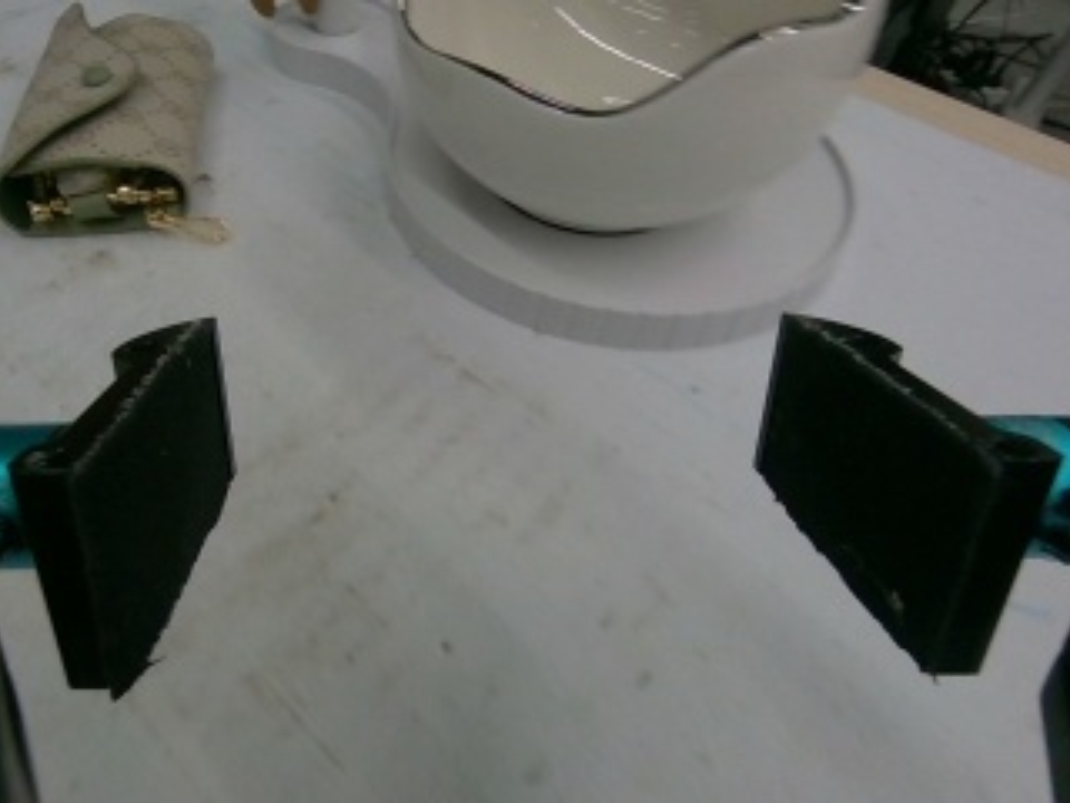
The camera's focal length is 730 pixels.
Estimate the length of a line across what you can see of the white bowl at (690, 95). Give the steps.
Real size ≈ 11.2 cm
Edges: (419, 115), (830, 115)
Size in the image = 830 - 419 = 411 px
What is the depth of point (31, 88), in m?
0.258
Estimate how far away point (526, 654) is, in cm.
16.4
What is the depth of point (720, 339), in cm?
22.3
